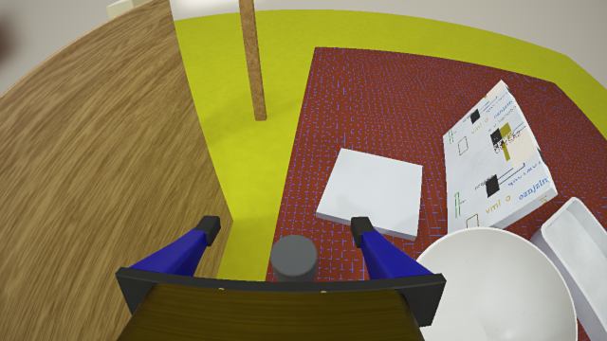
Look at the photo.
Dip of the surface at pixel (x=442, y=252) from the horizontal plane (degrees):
79 deg
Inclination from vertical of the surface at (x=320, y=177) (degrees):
90 deg
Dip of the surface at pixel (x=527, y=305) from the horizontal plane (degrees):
62 deg
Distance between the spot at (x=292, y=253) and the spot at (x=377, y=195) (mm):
112 millimetres
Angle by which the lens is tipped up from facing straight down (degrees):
45 deg
